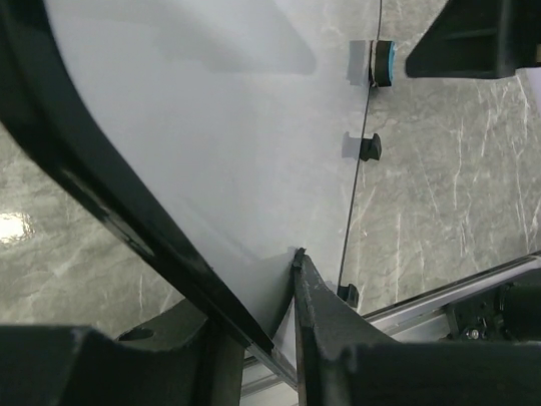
Now determine: the surface at 412,274 or the surface at 517,242, which is farther from the camera?
[1] the surface at 412,274 [2] the surface at 517,242
Answer: 2
Tell me the distance from the camera to the surface at 401,303.
[1] 0.213 m [2] 0.680 m [3] 0.381 m [4] 0.119 m
Answer: 3
Estimate depth: the surface at 432,98.
[1] 0.480 m [2] 0.318 m
Answer: 1
